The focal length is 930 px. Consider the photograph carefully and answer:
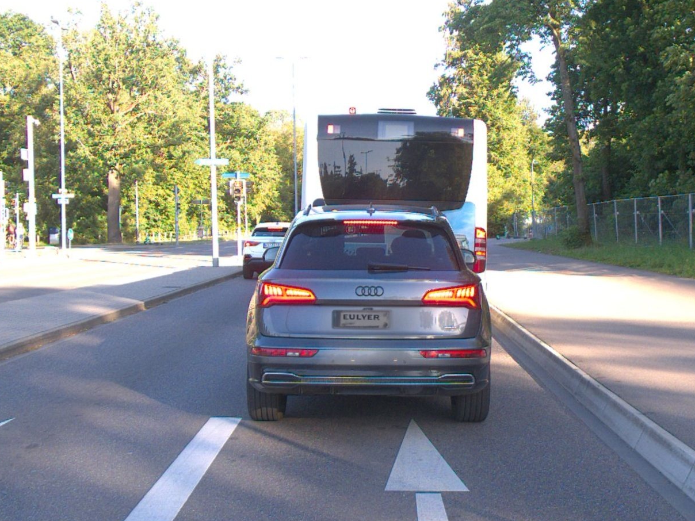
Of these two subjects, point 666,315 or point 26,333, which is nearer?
point 26,333

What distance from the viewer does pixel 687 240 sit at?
3039cm

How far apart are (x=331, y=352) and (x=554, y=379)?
356 centimetres

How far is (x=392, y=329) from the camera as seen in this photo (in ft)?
21.5

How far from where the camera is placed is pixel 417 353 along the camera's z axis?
6501 mm

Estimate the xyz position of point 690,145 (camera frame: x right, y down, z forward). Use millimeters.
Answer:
(12872, -4118, 34089)

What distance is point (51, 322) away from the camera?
13.6 m

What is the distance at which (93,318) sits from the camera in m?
14.2

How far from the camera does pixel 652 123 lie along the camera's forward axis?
35.2m

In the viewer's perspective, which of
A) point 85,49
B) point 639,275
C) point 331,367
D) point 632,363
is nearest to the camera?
point 331,367

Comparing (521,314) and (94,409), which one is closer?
(94,409)

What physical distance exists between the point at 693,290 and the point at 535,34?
25044mm

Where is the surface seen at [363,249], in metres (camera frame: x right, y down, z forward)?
(0.12, -0.08, 6.72)

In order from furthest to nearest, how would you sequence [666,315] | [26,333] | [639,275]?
[639,275] > [666,315] > [26,333]

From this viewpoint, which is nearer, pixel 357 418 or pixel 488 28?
pixel 357 418

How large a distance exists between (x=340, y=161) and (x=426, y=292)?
595 centimetres

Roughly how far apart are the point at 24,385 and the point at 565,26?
32.1 meters

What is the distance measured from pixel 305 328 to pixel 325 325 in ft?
0.49

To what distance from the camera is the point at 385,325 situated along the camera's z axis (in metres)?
6.56

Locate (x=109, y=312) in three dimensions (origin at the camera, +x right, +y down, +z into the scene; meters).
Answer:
(-3.77, 0.78, 15.06)

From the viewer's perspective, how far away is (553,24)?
38196 millimetres

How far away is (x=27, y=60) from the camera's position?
80.3m

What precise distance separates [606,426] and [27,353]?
6.96 metres
